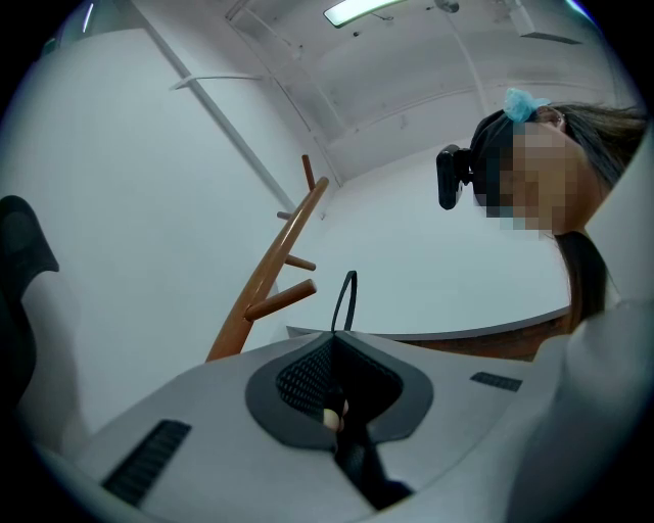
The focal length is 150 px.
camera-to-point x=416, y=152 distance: 1.306 m.
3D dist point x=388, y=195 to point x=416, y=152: 0.900 m.
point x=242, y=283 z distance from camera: 0.697 m.
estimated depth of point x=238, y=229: 0.725 m.
